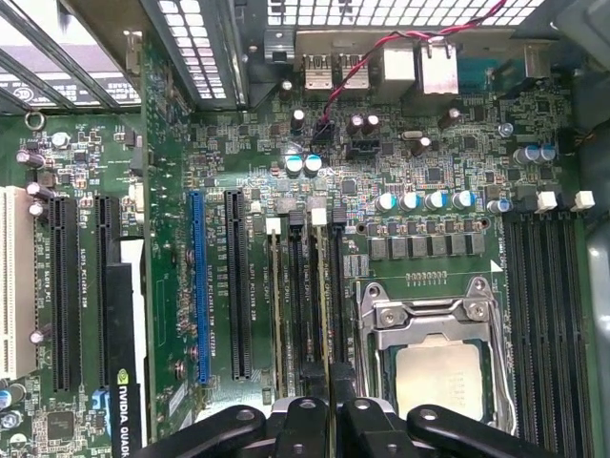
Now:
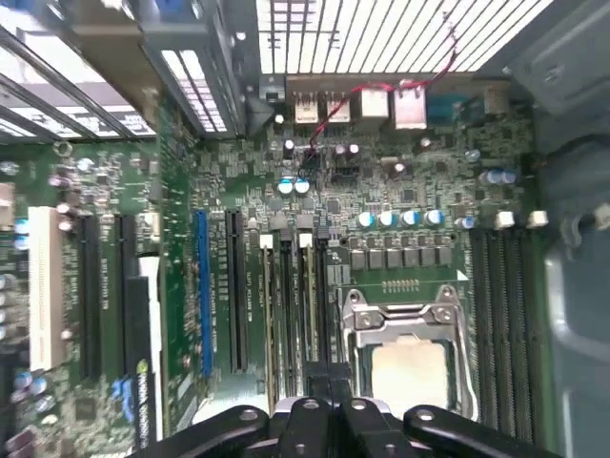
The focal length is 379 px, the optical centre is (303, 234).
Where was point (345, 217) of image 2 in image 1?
[362, 199]
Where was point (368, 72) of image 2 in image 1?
[393, 24]
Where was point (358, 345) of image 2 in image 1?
[380, 347]
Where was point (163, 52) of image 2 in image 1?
out of view
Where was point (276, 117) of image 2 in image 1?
[284, 84]
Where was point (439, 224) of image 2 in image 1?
[470, 208]
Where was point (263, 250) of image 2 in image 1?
[270, 236]
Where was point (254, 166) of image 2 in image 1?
[257, 141]
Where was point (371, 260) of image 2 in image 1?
[393, 248]
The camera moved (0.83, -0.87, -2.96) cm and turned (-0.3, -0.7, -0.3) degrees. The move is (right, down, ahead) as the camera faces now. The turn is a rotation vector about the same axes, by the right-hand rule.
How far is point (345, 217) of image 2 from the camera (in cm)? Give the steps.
In image 1: (362, 199)
Lens distortion: small
Without the rotation = (362, 199) rotated by (0.3, 0.7, 0.3) degrees = (367, 197)
Disparity in x = 367 - 345 = 22 px
Pixels from centre = 367 - 303 = 64 px
Depth = (focal length * move right - pixels from centre * move ahead) / disparity = (379 * 0.83 - 64 * (-2.96)) / 22 = (314.57 - (-189.44)) / 22 = 504.01 / 22 = 22.9 cm
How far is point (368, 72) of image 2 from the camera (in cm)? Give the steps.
In image 1: (393, 24)
Lens distortion: small
Without the rotation = (393, 24) rotated by (0.3, 0.7, 0.3) degrees = (399, 21)
Disparity in y = 21 - 72 = -51 px
Pixels from centre = 21 - 234 = -213 px
Depth = (focal length * move down - pixels from centre * move ahead) / disparity = (379 * (-0.87) - (-213) * (-2.96)) / (-51) = (-329.73 - 630.48) / (-51) = -960.21 / (-51) = 18.8 cm
